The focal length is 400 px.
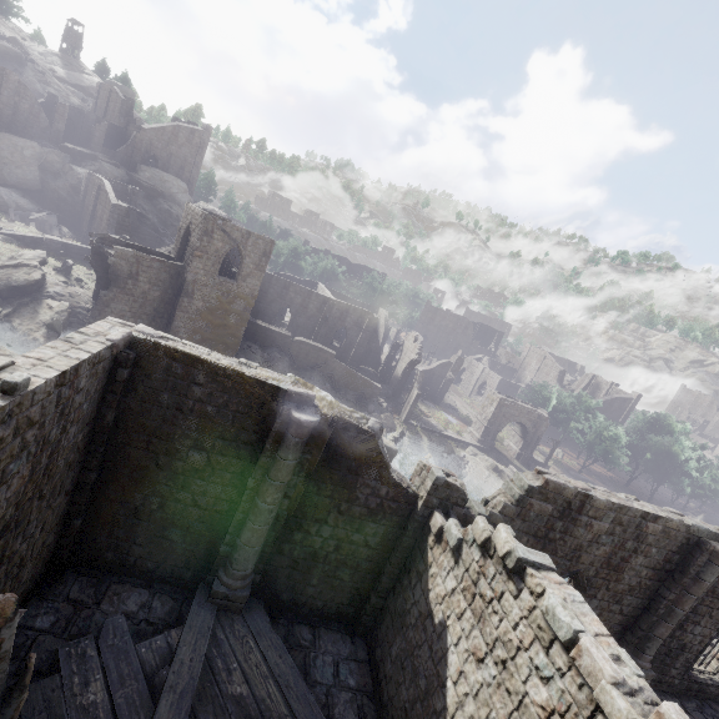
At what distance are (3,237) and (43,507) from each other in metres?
36.4

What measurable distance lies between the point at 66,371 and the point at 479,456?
142 feet

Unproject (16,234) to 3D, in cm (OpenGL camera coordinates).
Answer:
(-2936, 1075, -3350)

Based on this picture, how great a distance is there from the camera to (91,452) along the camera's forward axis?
948 centimetres

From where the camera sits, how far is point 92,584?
1051 centimetres

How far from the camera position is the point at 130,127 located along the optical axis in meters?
60.3

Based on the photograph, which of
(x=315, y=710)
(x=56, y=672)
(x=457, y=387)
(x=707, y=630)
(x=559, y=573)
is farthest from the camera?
(x=457, y=387)

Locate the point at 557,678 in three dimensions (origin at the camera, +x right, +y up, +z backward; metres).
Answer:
(3.14, -5.06, -6.49)

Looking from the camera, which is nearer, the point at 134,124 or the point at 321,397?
the point at 321,397

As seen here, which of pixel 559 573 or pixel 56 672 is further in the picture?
pixel 559 573

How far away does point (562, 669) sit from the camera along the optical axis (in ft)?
21.2

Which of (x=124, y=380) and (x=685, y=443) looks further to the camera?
(x=685, y=443)

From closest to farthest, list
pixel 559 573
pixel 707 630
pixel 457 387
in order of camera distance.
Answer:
pixel 559 573
pixel 707 630
pixel 457 387

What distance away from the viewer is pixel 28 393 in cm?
578

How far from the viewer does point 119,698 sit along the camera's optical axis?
7861mm

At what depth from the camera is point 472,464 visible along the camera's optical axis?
42.5 meters

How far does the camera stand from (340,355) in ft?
168

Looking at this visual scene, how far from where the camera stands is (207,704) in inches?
341

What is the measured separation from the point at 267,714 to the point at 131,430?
7254 mm

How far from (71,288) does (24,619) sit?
2785cm

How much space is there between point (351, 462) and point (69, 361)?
7.00 metres

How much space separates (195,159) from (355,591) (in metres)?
72.6

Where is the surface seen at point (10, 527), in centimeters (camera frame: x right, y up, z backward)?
(-620, -298, -703)
